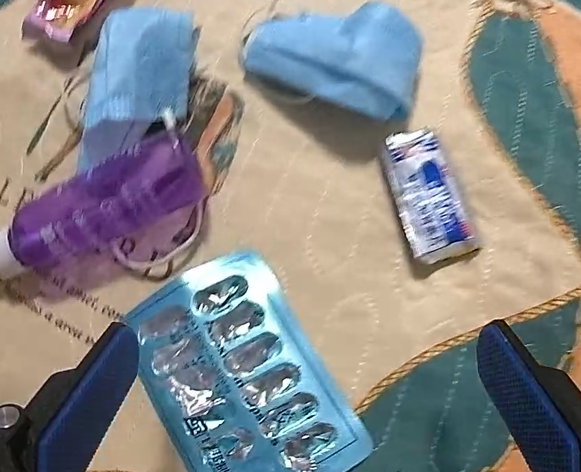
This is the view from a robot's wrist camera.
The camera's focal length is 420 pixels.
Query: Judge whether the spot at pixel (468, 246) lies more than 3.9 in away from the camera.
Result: Yes.
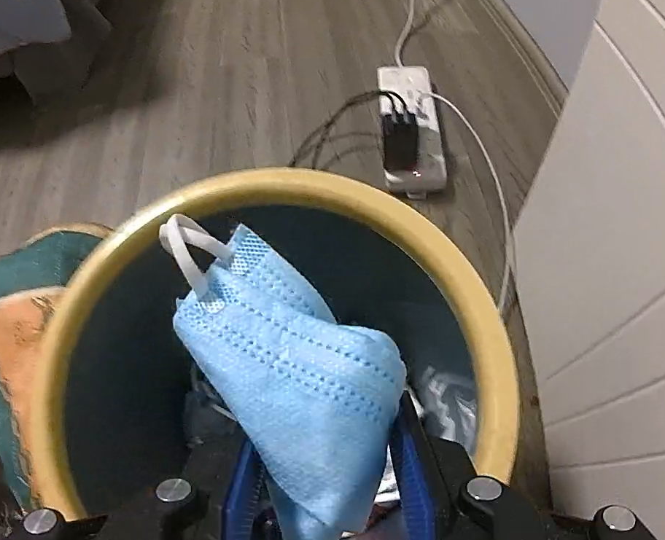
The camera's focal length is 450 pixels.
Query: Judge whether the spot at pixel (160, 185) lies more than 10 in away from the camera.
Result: Yes.
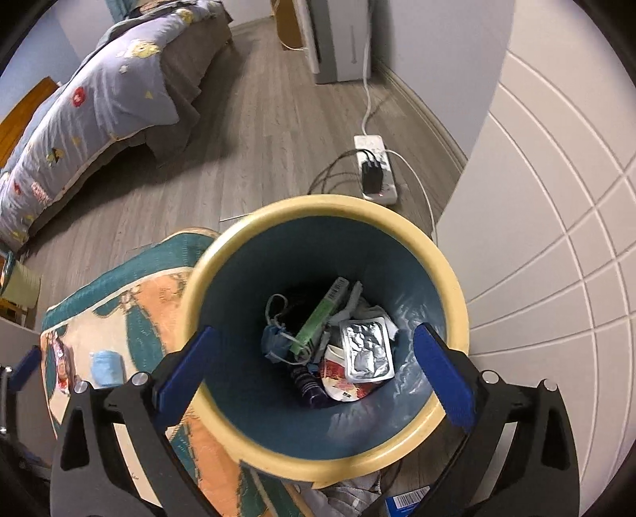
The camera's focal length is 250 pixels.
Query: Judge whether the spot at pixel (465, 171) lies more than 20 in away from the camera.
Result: No.
